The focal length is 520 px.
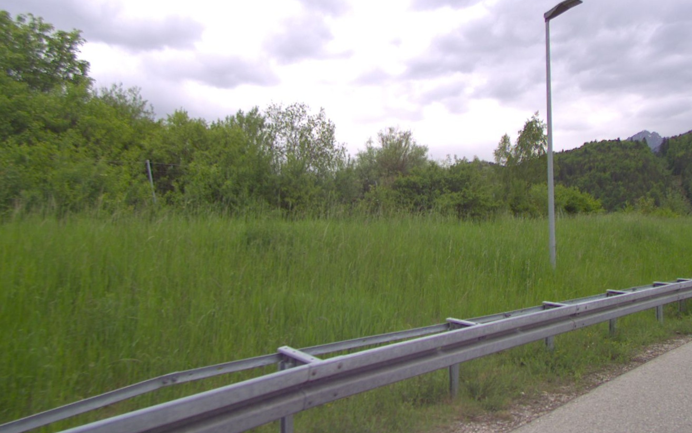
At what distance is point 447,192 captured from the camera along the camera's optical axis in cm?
1917

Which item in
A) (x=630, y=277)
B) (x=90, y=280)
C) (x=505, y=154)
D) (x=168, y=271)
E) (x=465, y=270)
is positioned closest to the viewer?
(x=90, y=280)

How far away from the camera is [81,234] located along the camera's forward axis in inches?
236

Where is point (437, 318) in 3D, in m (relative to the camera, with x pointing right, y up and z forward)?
(1.32, -1.40, 7.44)

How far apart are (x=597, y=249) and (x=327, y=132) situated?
1085 cm

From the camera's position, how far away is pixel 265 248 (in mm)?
8300

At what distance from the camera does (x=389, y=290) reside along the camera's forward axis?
7.42 m

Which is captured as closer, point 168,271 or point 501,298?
point 168,271

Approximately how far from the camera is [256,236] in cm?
781

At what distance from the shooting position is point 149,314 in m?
5.16

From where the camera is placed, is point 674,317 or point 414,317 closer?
point 414,317

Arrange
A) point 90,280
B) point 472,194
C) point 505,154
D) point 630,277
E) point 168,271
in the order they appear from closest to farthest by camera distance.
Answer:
point 90,280 → point 168,271 → point 630,277 → point 472,194 → point 505,154

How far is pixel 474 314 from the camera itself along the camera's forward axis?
289 inches

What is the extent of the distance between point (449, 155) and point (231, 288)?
1619 cm

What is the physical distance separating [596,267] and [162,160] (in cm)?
1222

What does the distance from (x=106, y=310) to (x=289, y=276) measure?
296 cm

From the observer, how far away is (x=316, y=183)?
1610 centimetres

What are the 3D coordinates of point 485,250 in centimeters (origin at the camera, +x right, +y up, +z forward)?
(282, -67, 1052)

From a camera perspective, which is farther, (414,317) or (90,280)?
(414,317)

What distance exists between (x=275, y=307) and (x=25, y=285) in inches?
97.9

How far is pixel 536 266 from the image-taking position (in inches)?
416

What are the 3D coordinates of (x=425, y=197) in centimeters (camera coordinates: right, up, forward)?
(293, 66, 1921)

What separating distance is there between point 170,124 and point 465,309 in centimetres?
1319
